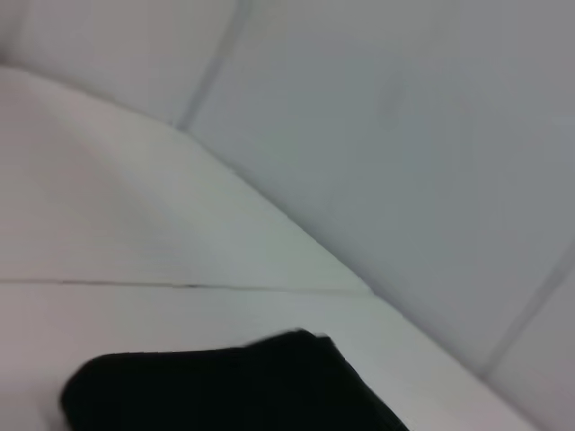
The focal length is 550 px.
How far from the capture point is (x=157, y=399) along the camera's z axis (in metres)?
0.339

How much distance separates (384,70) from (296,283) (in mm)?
413

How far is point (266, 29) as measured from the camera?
1028 mm

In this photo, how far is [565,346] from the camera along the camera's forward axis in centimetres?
73.5

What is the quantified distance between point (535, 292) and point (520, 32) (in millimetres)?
371

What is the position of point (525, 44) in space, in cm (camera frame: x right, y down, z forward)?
(34.8, -24.9, 79.1)

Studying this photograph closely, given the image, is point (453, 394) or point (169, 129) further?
point (169, 129)

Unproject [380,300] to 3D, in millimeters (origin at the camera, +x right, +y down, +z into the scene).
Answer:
(155, 128, 857)

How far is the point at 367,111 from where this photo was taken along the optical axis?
0.914 m

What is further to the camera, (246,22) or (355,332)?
(246,22)

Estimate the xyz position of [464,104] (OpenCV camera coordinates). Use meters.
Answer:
(0.275, -0.172, 0.831)

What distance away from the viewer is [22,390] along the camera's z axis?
29.5cm

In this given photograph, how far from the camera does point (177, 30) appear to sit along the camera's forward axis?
0.992m

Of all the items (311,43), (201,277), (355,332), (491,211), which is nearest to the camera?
(201,277)

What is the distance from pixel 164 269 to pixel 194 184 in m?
0.324

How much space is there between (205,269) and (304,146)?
0.457 m

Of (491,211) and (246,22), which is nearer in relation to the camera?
(491,211)

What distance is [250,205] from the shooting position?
2.968 ft

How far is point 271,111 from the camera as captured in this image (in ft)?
3.325

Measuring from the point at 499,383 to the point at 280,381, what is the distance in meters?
0.468

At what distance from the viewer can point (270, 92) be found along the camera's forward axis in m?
1.017

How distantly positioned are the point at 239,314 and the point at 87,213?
17.6cm

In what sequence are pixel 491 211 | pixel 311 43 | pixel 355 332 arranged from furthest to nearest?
pixel 311 43 → pixel 491 211 → pixel 355 332
